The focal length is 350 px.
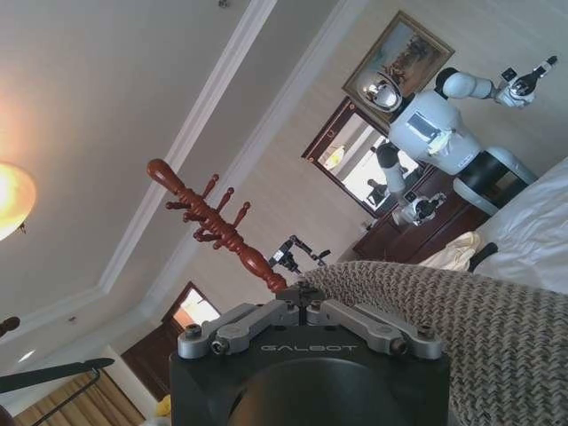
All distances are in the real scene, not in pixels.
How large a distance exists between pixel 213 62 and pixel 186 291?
3157mm

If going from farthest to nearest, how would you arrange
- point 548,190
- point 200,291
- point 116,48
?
point 200,291
point 116,48
point 548,190

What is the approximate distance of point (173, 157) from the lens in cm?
312.2

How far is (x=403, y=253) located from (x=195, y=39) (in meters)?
2.328

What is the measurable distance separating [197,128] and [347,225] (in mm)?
1773

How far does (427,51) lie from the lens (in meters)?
3.002

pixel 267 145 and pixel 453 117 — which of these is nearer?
pixel 453 117

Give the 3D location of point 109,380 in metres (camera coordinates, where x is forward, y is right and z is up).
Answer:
(4.472, -2.205, -2.141)

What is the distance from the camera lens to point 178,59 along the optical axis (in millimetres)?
2371

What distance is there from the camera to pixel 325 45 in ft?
11.024

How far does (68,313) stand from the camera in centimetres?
354.3

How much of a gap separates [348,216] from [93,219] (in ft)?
7.838

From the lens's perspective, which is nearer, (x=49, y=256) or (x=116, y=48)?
(x=116, y=48)

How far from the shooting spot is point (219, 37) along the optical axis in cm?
252.7

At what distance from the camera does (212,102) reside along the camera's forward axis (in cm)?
286.5

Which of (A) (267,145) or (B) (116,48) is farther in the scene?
(A) (267,145)

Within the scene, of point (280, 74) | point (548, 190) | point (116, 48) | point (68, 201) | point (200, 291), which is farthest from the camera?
point (200, 291)

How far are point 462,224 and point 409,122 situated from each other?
5.192 feet

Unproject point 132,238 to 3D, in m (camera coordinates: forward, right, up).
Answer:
(3.561, -1.509, -0.236)

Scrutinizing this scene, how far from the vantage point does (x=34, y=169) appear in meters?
2.115

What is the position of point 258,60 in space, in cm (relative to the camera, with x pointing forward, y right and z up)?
(288.1, -17.5, 128.4)

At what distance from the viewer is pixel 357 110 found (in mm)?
3315

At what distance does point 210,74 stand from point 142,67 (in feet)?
2.227
